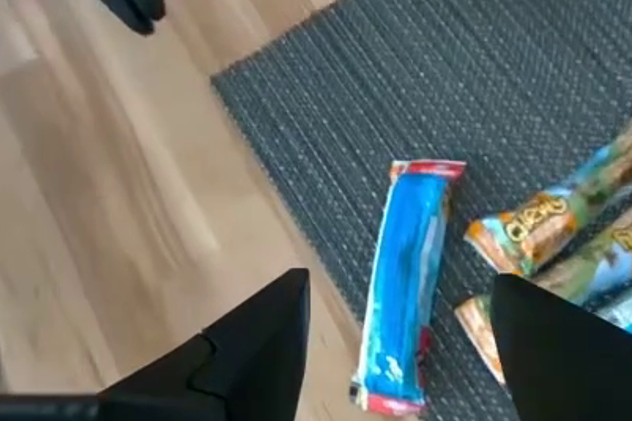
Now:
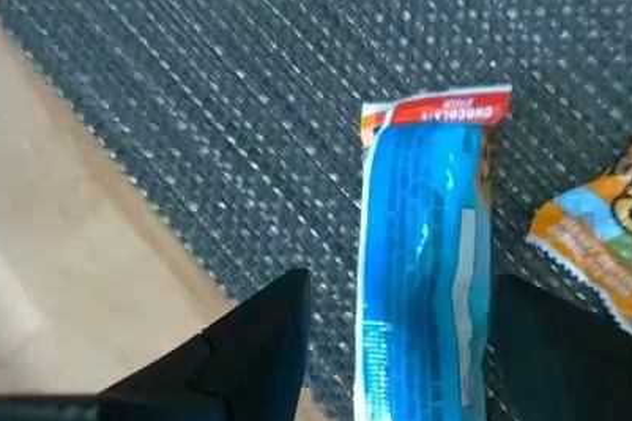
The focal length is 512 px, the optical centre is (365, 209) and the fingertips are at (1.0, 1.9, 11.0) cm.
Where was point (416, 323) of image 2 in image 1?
[401, 266]
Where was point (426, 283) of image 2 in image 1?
[409, 247]
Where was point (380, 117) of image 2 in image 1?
[401, 168]
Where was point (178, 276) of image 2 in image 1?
[287, 232]
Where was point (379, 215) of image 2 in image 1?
[392, 215]
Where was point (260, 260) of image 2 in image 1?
[330, 230]
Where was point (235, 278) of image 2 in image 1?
[316, 237]
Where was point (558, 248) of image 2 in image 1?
[479, 245]
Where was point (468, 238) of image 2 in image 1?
[432, 230]
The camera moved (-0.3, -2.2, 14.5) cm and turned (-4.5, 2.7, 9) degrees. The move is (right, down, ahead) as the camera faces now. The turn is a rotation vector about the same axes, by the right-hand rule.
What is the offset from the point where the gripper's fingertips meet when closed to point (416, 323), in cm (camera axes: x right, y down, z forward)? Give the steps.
In image 1: (401, 266)
Lens distortion: small
Corrected for the turn = (401, 266) rotated by (4.5, -2.7, -9) degrees = (382, 221)
Parallax in y = 221 - 323 = -102 px
Pixels from centre = 221 - 209 = 12 px
Depth = (focal length * move down - pixels from centre * move ahead) / parallax = (512 * (-2.2) - 12 * 14.5) / (-102) = (-1126.4 - 174) / (-102) = -1300.4 / (-102) = 12.7 cm
Right of the camera = (x - centre x) * depth / focal length = (416 - 365) * 12.7 / 512 = 1.3 cm
Down from the camera = (y - centre y) * depth / focal length = (323 - 209) * 12.7 / 512 = 2.8 cm
Offset = (right, down, depth) - fingertips = (1.3, 2.8, 12.7) - (1.0, 1.9, 11.0) = (0.3, 0.9, 1.7) cm
Between the fingers? maybe
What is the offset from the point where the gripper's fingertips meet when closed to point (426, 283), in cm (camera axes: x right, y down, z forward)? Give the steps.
In image 1: (409, 247)
Lens distortion: small
Corrected for the turn = (409, 247) rotated by (4.5, -2.7, -9) degrees = (387, 201)
Parallax in y = 201 - 283 = -82 px
Pixels from centre = 201 - 209 = -8 px
Depth = (focal length * move down - pixels from centre * move ahead) / parallax = (512 * (-2.2) - (-8) * 14.5) / (-82) = (-1126.4 - (-116)) / (-82) = -1010.4 / (-82) = 12.3 cm
Right of the camera = (x - centre x) * depth / focal length = (426 - 365) * 12.3 / 512 = 1.5 cm
Down from the camera = (y - centre y) * depth / focal length = (283 - 209) * 12.3 / 512 = 1.8 cm
Offset = (right, down, depth) - fingertips = (1.5, 1.8, 12.3) - (1.0, 1.9, 11.0) = (0.5, -0.1, 1.3) cm
Between the fingers? maybe
